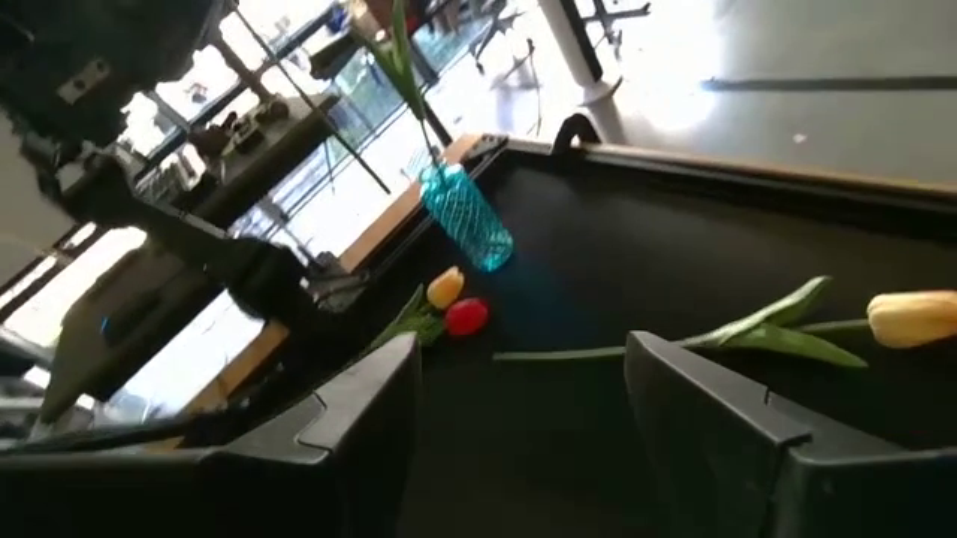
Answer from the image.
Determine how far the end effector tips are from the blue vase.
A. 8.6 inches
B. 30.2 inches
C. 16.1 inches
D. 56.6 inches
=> C.
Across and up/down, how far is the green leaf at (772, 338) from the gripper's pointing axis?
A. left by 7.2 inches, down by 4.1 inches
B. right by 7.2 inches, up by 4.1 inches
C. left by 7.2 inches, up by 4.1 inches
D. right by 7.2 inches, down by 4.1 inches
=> D.
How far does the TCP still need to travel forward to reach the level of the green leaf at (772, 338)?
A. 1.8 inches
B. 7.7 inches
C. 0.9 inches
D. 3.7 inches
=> B.
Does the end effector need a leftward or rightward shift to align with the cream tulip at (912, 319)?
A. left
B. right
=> B.
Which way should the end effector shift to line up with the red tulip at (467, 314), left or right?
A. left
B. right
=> A.
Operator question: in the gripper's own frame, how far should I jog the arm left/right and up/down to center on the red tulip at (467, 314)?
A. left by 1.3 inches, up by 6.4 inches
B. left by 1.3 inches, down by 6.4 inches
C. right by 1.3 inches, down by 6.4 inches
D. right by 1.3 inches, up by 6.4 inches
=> B.
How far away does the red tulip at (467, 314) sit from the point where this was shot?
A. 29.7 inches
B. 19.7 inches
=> B.
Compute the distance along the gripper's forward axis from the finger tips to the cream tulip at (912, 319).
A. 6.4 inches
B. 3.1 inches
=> A.
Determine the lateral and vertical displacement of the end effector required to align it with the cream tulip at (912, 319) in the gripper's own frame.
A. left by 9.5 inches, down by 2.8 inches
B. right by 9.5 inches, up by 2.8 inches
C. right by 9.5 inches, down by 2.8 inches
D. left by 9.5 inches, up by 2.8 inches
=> C.
